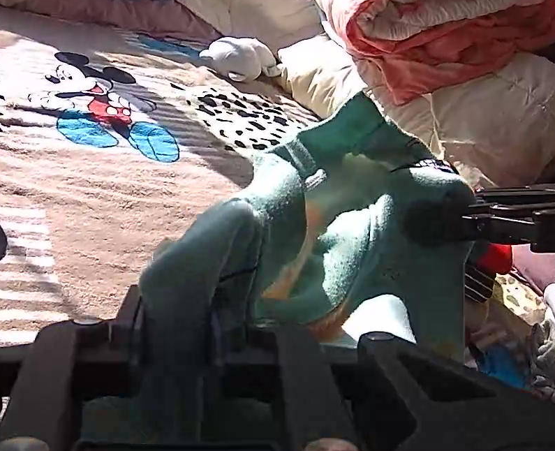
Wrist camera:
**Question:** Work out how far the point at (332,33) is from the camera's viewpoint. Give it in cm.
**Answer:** 120.3 cm

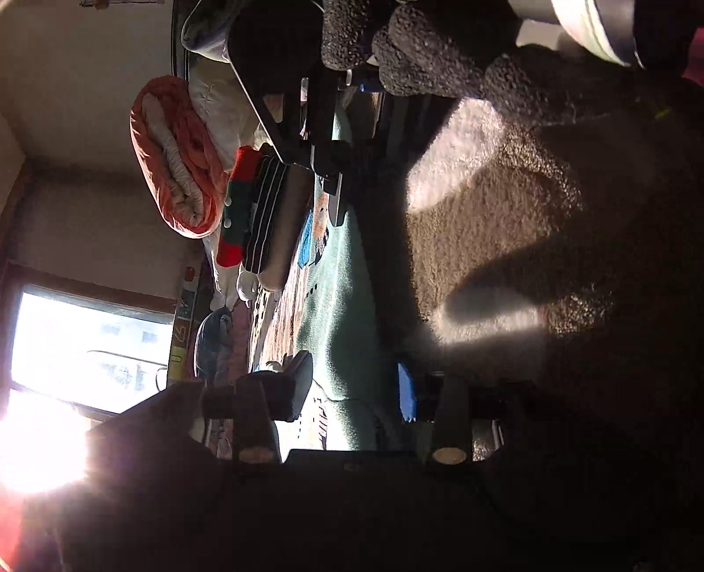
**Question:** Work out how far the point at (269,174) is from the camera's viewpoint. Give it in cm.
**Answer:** 43.8 cm

